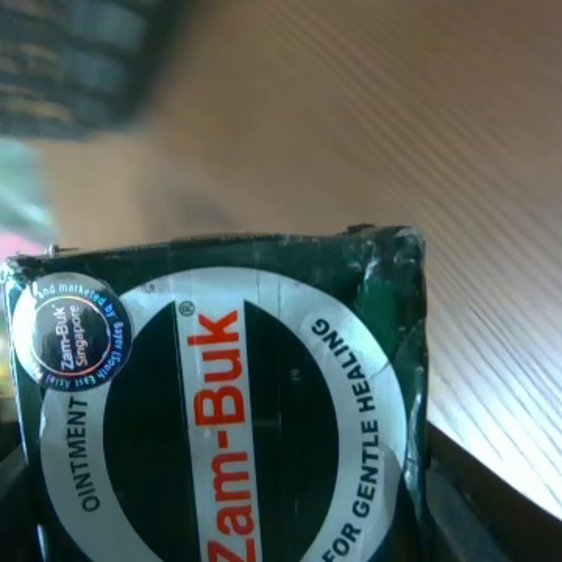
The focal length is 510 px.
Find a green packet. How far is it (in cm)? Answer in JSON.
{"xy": [220, 353], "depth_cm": 7.2}
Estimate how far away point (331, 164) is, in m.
0.243
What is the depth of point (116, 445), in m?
0.075
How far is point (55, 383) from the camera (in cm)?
7.4
